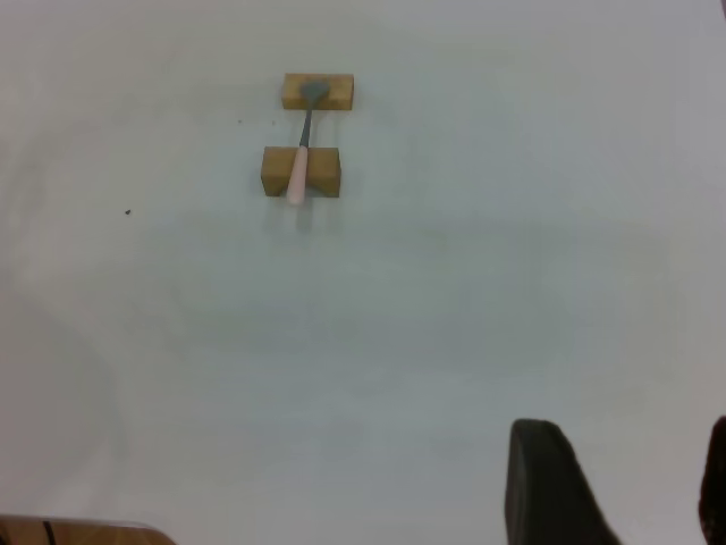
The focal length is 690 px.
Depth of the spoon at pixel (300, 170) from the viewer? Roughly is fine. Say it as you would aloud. fifty-five centimetres
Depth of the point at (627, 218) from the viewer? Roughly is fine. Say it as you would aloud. fifty-five centimetres
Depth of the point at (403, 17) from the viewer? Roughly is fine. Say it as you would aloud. sixty-six centimetres
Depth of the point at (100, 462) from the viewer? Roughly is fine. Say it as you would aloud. forty-seven centimetres
